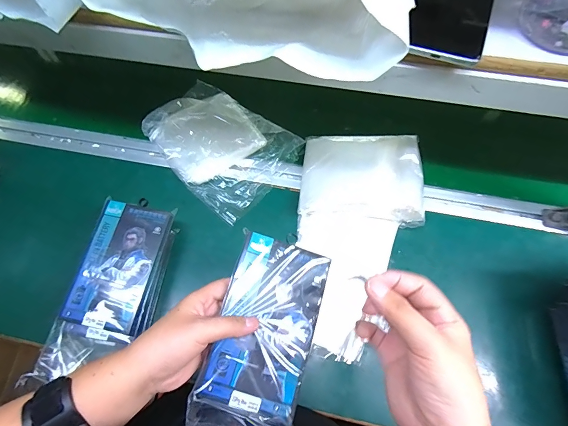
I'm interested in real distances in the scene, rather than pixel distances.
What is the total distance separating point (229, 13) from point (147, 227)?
10.99 inches

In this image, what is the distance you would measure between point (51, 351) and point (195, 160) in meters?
0.32

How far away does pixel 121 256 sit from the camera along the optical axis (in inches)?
16.61

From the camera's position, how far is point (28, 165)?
56.0 centimetres

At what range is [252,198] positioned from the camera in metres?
0.50

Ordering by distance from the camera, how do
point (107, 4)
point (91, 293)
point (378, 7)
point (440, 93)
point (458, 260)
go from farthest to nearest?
point (458, 260) > point (91, 293) > point (440, 93) > point (107, 4) > point (378, 7)

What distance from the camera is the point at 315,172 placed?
491 mm

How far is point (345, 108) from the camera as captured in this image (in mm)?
598

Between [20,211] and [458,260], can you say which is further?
[20,211]

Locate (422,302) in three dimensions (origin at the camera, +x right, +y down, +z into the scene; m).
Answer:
(0.108, 0.071, 0.257)

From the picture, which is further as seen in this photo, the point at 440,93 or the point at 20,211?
the point at 20,211

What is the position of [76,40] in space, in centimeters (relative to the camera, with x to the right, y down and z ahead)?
(-24.9, -20.7, 39.5)

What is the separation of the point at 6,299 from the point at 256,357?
0.54 metres

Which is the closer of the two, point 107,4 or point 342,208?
point 107,4

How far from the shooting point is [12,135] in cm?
59.9

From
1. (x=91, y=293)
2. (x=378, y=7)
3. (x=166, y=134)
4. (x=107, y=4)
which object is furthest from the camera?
(x=166, y=134)

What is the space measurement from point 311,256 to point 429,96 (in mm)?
211

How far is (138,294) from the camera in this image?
40.3cm

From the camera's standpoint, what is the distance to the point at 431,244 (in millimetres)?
476

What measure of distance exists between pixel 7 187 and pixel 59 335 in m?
0.30

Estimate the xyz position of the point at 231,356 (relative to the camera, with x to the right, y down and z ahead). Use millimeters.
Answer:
(-50, 137, 307)

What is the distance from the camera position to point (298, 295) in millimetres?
337

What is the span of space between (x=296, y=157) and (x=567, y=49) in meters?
0.33
